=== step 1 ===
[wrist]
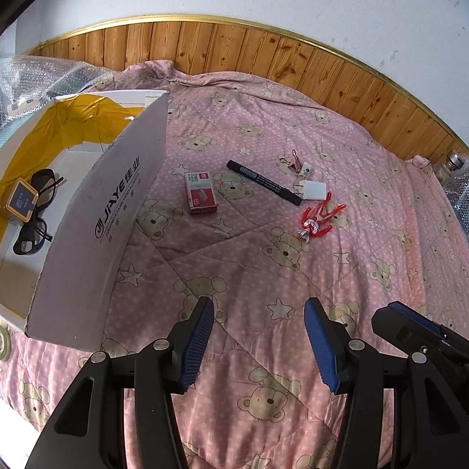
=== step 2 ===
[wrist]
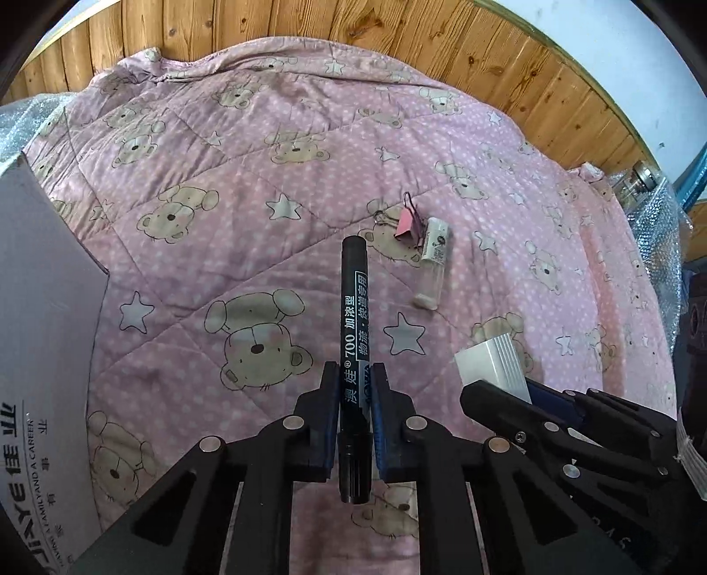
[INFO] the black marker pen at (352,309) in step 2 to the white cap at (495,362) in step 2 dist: 3 inches
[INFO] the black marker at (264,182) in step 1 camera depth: 13 inches
